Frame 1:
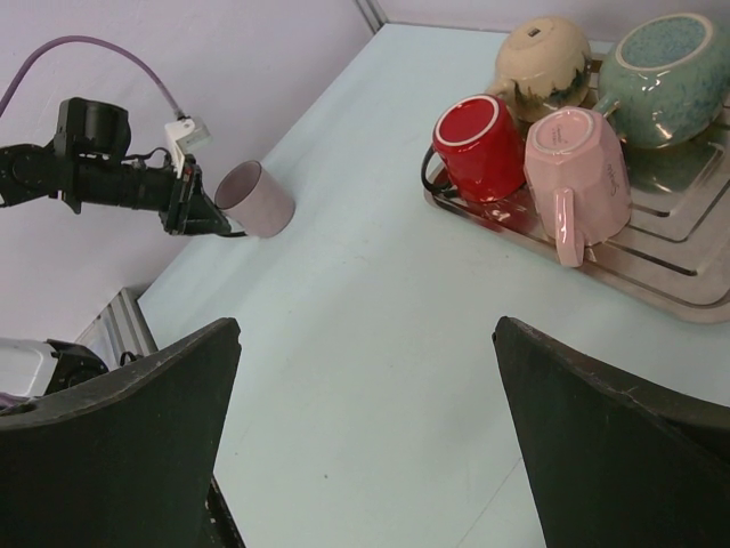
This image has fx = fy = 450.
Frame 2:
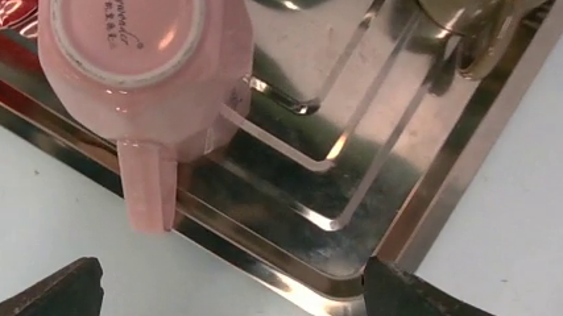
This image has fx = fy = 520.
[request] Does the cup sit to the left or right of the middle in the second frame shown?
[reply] left
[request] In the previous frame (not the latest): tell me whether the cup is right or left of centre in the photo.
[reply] right
